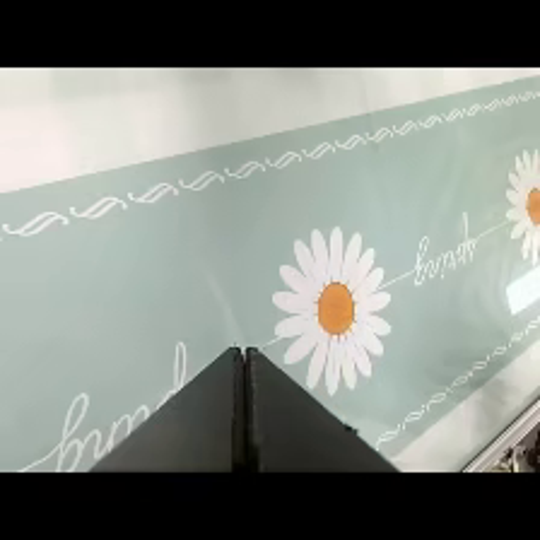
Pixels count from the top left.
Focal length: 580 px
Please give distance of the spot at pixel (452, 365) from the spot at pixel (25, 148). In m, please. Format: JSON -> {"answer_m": 0.383}
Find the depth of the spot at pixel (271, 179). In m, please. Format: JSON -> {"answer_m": 0.385}
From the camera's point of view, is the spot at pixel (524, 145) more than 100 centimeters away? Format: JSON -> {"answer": false}
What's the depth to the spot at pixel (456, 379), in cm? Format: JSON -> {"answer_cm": 50.6}
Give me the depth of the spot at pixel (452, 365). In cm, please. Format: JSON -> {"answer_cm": 50.2}
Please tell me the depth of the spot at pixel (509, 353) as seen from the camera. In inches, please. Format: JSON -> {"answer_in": 22.0}
